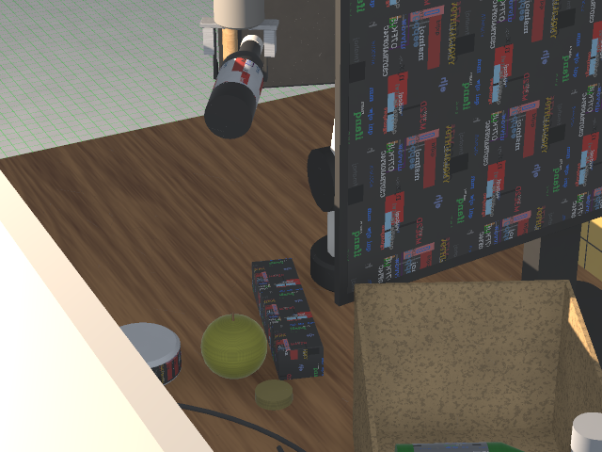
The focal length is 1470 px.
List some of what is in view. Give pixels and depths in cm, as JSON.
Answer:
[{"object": "cap", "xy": [274, 395], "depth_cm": 148.1}, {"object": "box", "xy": [287, 319], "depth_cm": 155.6}]

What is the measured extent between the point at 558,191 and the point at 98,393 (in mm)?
818

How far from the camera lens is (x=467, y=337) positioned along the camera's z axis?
1.389 metres

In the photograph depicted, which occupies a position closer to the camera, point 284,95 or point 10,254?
point 10,254

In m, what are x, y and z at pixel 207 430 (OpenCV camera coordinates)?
(-0.092, 0.202, 1.448)

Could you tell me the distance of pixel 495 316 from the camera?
4.522ft

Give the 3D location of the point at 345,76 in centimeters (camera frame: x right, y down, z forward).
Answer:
(3.9, -12.9, 126.5)

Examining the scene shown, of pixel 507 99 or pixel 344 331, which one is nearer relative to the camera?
pixel 507 99

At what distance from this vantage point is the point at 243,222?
71.76 inches

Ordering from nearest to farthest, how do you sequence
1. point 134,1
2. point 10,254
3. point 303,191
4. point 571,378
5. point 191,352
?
point 10,254 → point 571,378 → point 191,352 → point 303,191 → point 134,1

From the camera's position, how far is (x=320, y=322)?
162.0cm

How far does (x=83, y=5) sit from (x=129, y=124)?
0.971 metres

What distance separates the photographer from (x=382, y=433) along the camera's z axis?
4.713 ft

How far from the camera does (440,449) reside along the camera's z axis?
1.333 meters

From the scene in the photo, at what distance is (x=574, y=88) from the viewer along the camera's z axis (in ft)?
4.670

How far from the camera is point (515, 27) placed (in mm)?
1349

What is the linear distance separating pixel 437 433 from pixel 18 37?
3.404m

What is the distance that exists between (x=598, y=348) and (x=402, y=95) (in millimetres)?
413
